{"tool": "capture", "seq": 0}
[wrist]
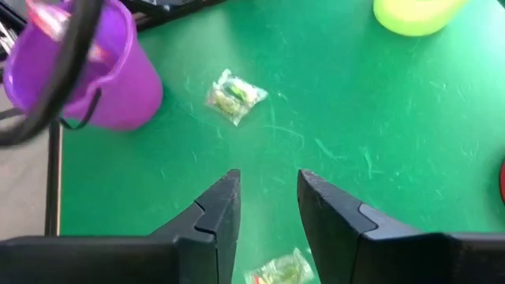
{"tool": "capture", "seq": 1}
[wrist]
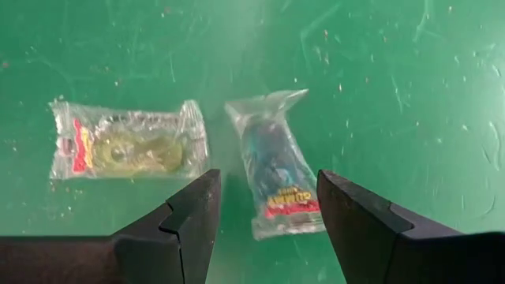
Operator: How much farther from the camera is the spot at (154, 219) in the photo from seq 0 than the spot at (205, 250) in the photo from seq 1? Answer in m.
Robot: 0.265 m
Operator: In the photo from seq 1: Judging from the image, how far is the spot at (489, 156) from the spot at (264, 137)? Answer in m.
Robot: 0.114 m
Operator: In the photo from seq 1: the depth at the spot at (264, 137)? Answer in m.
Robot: 0.129 m
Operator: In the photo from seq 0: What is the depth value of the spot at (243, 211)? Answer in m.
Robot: 0.330 m
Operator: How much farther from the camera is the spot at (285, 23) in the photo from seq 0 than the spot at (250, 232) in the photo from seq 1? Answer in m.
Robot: 0.293 m
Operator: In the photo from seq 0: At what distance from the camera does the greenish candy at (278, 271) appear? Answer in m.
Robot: 0.298 m
